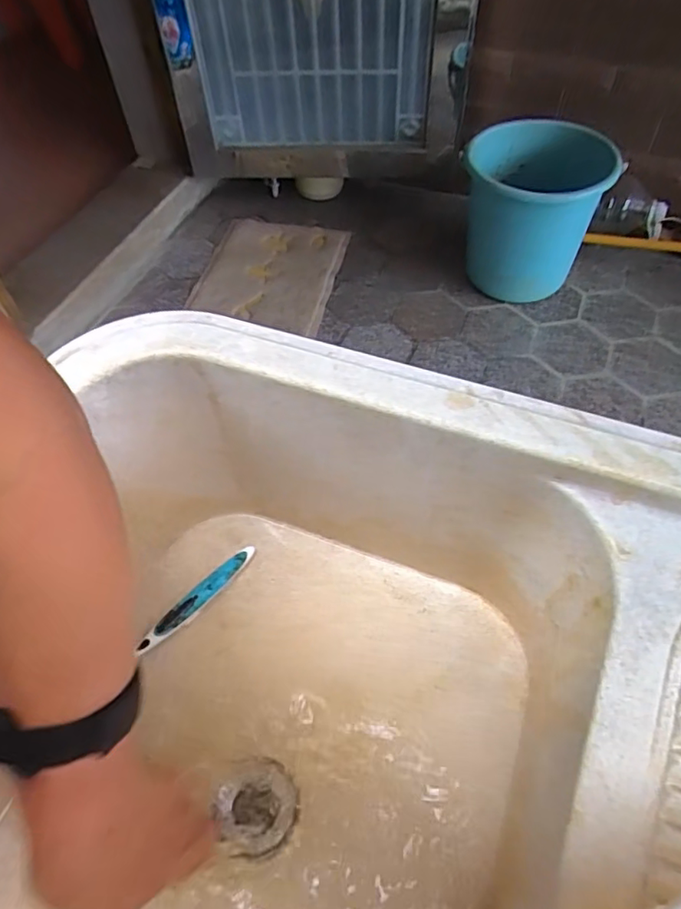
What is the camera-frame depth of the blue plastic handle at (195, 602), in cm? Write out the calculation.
Edges: (137, 656), (254, 547)
Actual size parallel to the image plane: about 14.0 cm
Size in the image = sqrt((254 - 137)^2 + (656 - 547)^2) = 160 px
Focal length: about 580 px
Distance = focal length * actual size / size in the image = 580 * 14.0 / 160 = 50.8 cm
